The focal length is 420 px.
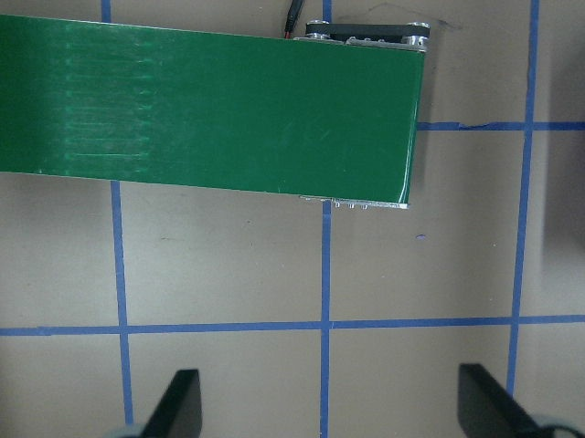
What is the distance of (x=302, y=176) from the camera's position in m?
0.424

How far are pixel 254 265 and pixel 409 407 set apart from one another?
273 millimetres

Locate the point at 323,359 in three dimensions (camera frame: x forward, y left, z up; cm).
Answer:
(52.7, -3.1, -18.0)

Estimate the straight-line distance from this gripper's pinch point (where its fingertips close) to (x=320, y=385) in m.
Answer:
0.403

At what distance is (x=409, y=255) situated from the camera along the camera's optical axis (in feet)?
1.686

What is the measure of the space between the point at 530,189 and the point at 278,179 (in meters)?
0.312

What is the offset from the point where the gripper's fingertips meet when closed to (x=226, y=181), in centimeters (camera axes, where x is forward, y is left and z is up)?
(26.2, 8.2, 9.5)

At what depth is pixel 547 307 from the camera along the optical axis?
0.531 meters

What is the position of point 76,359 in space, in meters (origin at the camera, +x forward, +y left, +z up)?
(0.514, 0.271, -0.175)

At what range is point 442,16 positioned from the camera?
1.566 ft

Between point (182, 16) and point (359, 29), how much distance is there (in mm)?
197

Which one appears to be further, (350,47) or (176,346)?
(176,346)

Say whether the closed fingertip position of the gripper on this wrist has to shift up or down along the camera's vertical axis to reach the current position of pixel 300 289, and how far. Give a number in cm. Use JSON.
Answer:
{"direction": "down", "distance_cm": 3.0}

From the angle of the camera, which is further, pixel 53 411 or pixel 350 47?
pixel 53 411

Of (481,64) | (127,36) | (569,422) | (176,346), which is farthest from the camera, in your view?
(569,422)

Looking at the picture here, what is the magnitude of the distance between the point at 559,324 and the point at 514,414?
0.513m

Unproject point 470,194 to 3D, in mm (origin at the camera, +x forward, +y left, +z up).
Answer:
(507, -207, 26)

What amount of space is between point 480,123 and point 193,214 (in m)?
0.354

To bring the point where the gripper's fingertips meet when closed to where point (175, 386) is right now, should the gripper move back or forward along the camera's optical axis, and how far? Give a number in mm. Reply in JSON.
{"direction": "back", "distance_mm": 29}

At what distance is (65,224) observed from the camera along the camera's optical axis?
1.610ft

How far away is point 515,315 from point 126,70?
52.9cm

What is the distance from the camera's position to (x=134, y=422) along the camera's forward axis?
1.735ft

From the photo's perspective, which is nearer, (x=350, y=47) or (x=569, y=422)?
(x=350, y=47)

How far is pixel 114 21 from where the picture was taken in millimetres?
463

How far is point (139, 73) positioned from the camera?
0.409 meters

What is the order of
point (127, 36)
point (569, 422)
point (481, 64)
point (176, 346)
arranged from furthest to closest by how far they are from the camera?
point (569, 422) → point (176, 346) → point (481, 64) → point (127, 36)

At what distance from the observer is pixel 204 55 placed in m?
0.408
